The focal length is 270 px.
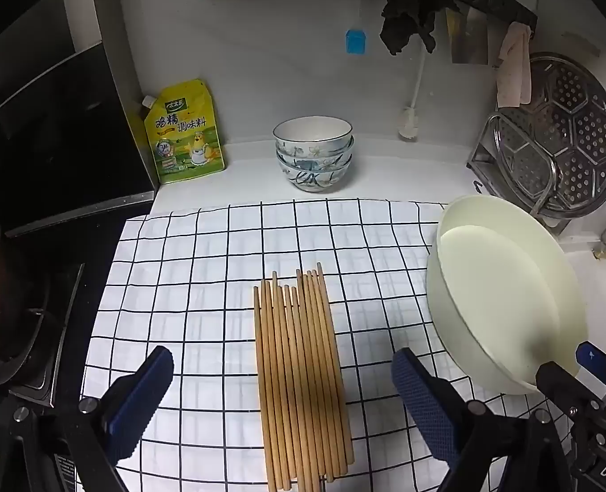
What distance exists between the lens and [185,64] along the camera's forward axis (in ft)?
1.13

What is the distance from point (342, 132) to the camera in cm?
39.9

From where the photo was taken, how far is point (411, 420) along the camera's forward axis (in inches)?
9.00

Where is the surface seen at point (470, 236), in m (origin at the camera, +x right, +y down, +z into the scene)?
(0.260, -0.021, 0.367)

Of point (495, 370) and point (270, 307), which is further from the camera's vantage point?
point (270, 307)

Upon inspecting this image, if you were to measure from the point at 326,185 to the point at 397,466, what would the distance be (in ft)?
1.27

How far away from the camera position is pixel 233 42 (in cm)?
33.4

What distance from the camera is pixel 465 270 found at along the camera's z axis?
1.070 ft

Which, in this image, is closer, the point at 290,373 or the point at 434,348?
the point at 290,373

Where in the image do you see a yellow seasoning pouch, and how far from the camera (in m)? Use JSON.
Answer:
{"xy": [183, 135], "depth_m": 0.419}

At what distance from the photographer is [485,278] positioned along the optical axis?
0.32 metres

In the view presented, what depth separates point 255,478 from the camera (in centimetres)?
18.6

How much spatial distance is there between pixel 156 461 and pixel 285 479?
13.5 centimetres

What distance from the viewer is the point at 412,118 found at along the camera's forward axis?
455 millimetres

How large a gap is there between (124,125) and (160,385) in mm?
407

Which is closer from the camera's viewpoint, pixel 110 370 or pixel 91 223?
pixel 110 370

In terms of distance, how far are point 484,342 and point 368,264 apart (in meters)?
0.18

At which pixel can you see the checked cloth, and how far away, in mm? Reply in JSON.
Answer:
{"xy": [194, 286], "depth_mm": 321}

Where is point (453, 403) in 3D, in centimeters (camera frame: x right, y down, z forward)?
(4.9, 4.8, 6.6)
